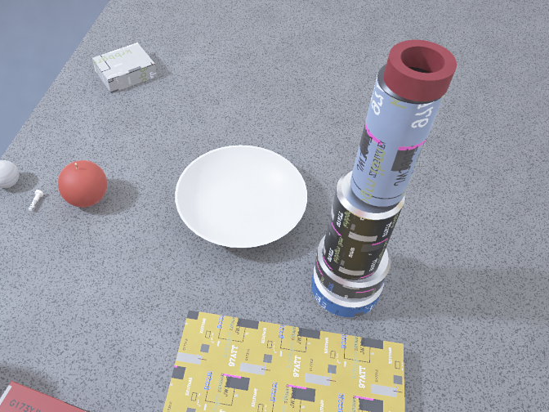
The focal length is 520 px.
The z-distance from the camera to the spot at pixel (x=67, y=166) is 689mm.
distance from the box at (x=124, y=67) to the bowl at (x=241, y=196) is roughly 327mm
The bowl at (x=241, y=196) lies at roughly 740mm from the camera.
The can at (x=357, y=233) appears at a camera distance of 516mm.
Between the spot at pixel (x=320, y=411) and the box at (x=124, y=67), the one that lies farther from the camera is the box at (x=124, y=67).
Of the spot at pixel (x=193, y=319) and the spot at pixel (x=7, y=390), the lower depth value goes to the spot at pixel (x=7, y=390).
